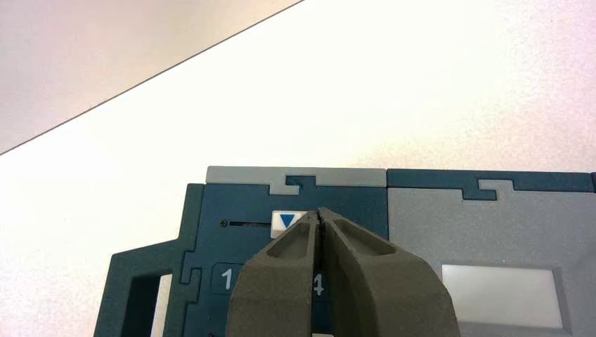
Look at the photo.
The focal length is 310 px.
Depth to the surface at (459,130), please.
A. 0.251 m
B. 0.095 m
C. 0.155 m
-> A.
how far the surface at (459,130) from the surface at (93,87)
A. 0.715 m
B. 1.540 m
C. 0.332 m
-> C.
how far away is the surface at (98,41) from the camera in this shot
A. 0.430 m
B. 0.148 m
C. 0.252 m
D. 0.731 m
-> C.
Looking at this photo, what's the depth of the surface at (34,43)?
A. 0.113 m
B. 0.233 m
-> B.
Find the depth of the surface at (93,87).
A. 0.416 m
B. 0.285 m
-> B.
